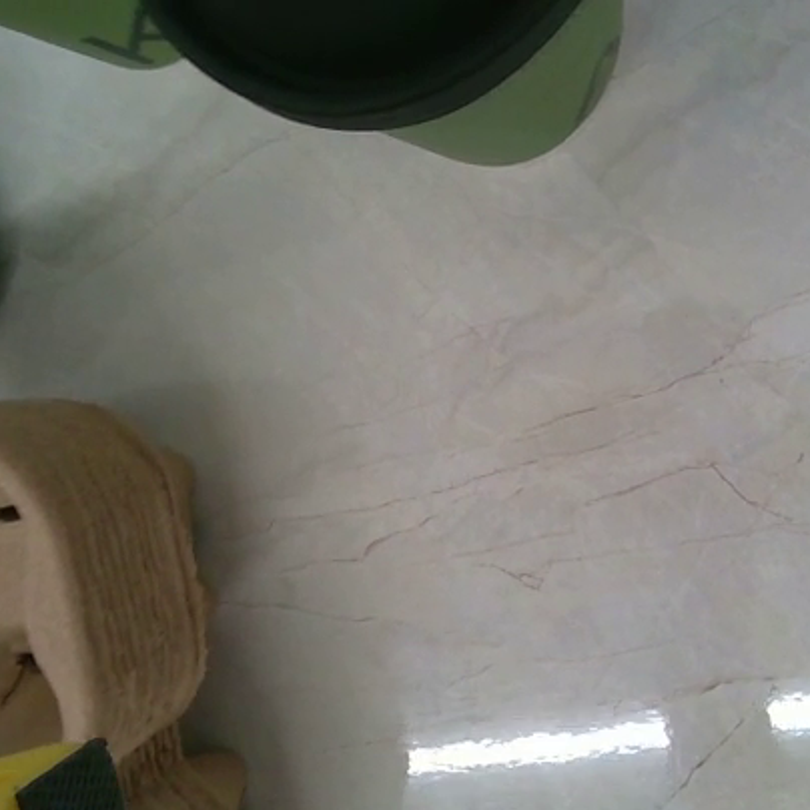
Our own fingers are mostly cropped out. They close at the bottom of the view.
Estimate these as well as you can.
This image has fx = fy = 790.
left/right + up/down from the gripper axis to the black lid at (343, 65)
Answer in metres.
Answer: left by 0.024 m, up by 0.077 m
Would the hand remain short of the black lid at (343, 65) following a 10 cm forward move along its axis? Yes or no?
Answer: no
